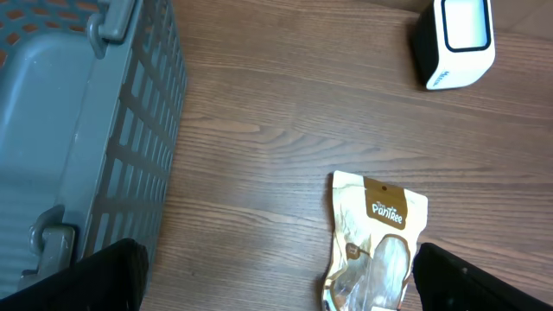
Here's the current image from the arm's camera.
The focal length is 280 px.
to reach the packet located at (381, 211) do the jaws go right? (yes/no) yes
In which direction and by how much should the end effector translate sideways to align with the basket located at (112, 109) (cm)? left: 9.1 cm
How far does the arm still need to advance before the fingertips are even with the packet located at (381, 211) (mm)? approx. 231 mm
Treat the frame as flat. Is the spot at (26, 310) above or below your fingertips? below
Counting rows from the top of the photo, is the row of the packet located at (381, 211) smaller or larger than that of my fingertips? smaller
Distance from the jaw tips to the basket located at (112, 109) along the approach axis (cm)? approx. 8.0 cm
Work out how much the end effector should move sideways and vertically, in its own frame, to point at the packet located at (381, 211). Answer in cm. right: 13.7 cm, then down: 15.7 cm
